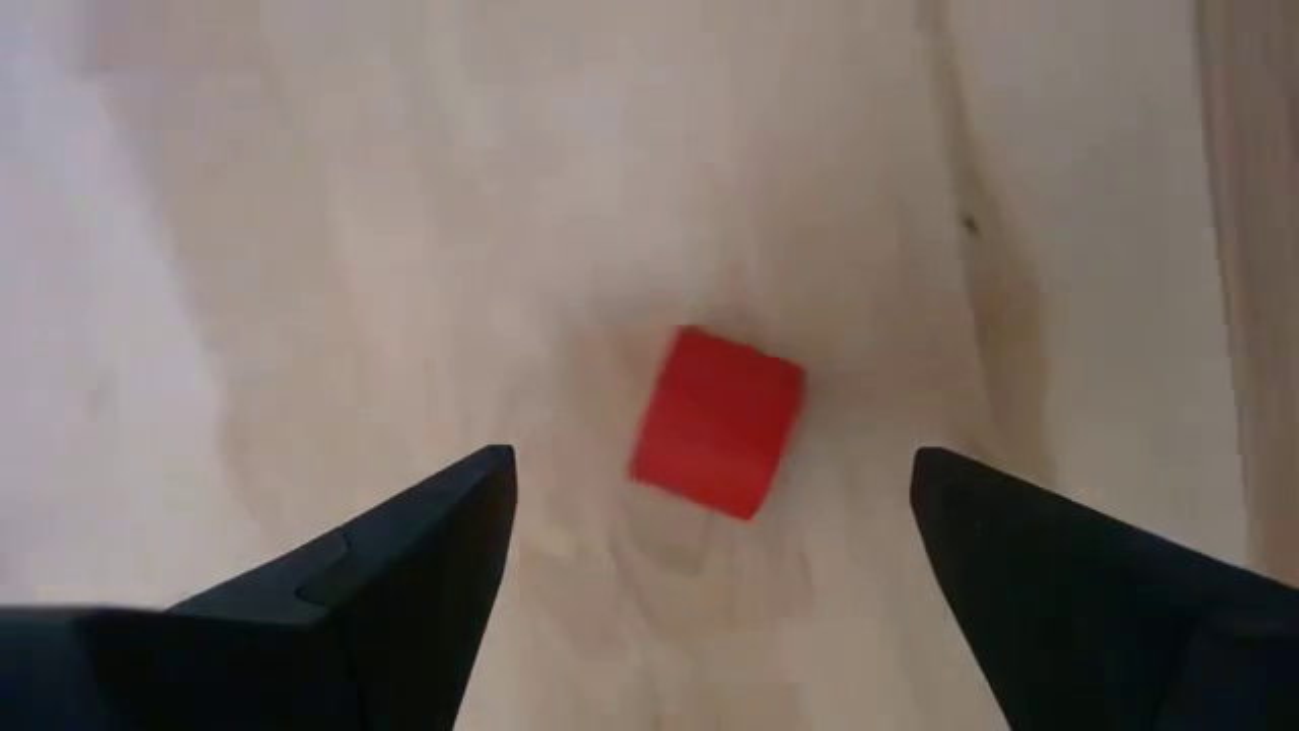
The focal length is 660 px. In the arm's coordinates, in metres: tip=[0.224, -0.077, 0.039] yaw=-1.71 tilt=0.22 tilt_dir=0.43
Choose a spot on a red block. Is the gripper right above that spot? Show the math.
Red block: at (727, 392)
Spot straight below the gripper: (721, 439)
Offset right in the image ~ 0.001 m
Offset up in the image ~ 0.009 m
Image right, in the arm's axes = (cos(yaw), sin(yaw)) = (cos(-1.71), sin(-1.71)) = (-0.139, -0.990)
Image up, in the arm's axes = (-sin(yaw), cos(yaw)) = (0.990, -0.139)
Move = offset right * image right + offset up * image up = 0.001 * (-0.139, -0.990) + 0.009 * (0.990, -0.139) = (0.009, -0.002) m
New position = tip + move = (0.224, -0.077) + (0.009, -0.002) = (0.233, -0.079) m
Length of the move = sqrt(0.009**2 + (-0.002)**2) = 0.009 m
Lined up (within 0.02 m)? 0.009 < 0.02, so yes
